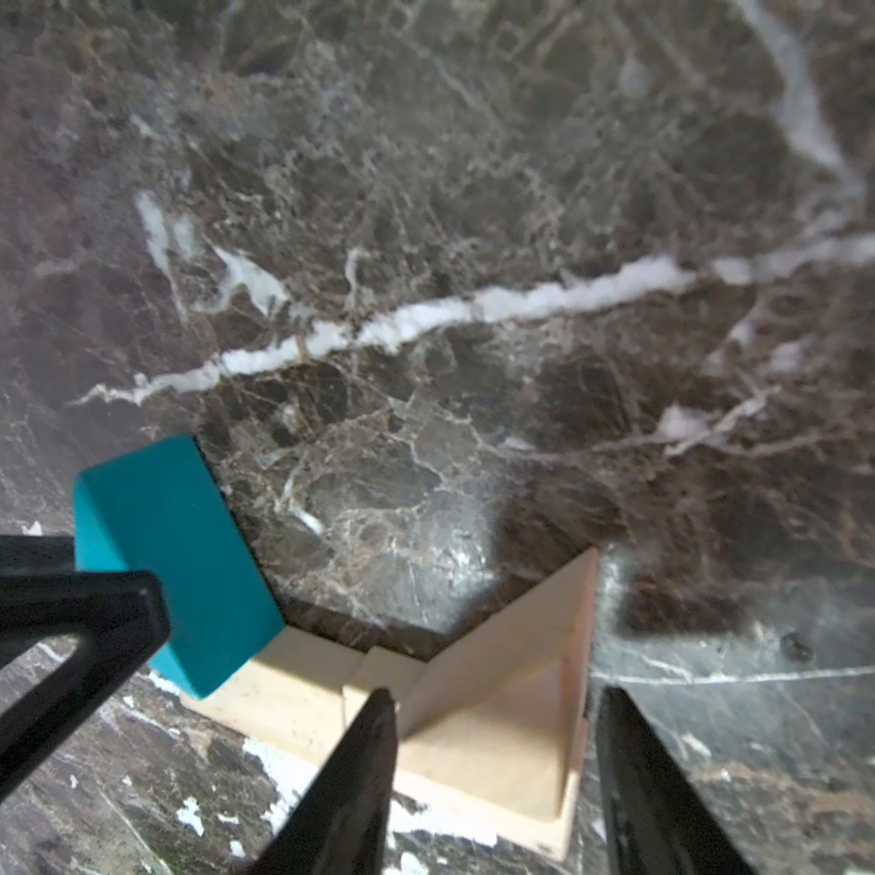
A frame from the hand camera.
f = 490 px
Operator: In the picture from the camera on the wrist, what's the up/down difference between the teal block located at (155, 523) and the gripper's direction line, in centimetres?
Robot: up: 1.8
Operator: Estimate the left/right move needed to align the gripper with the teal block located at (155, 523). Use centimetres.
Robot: left: 8.2
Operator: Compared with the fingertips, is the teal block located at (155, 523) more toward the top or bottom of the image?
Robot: top
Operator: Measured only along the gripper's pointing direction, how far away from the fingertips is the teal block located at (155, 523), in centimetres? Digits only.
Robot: 3.4
